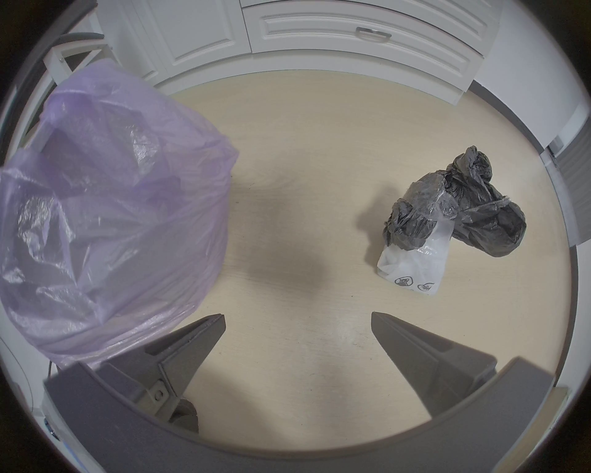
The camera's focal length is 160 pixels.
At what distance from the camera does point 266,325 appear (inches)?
Depth: 7.9 inches.
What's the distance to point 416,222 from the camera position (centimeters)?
The depth is 13.4 centimeters.
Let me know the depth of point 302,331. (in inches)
7.7 inches from the camera.
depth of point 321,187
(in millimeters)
That's 255 millimeters.
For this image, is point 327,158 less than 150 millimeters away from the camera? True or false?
false
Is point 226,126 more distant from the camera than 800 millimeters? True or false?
false
